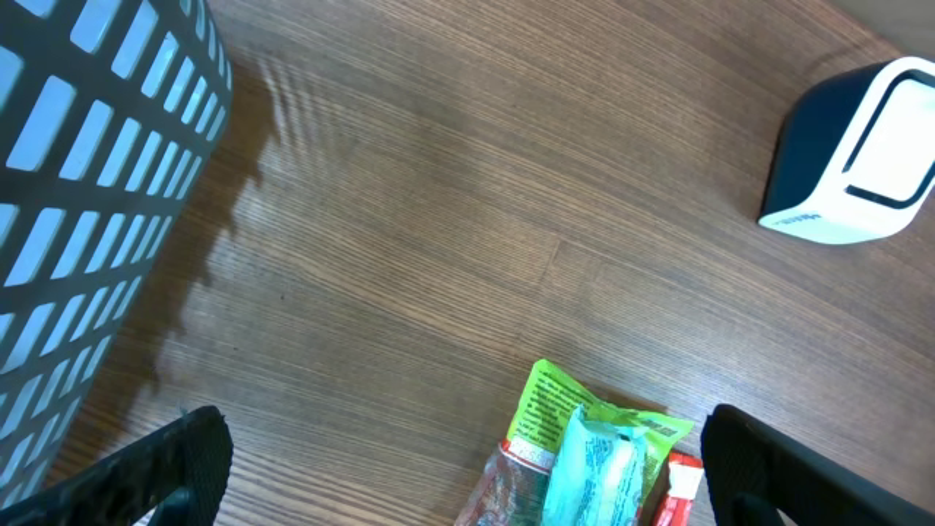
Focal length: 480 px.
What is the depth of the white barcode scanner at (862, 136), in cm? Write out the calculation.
Physical size ≈ 13.2 cm
Opposite edges: (835, 243), (880, 65)
Size in the image = √((880 − 835)² + (243 − 65)²) = 184 px
Depth = focal length × physical size / size in the image = 480 × 13.2 / 184 = 34.4 cm
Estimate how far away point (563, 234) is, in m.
0.356
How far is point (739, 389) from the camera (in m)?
0.392
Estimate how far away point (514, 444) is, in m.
0.331
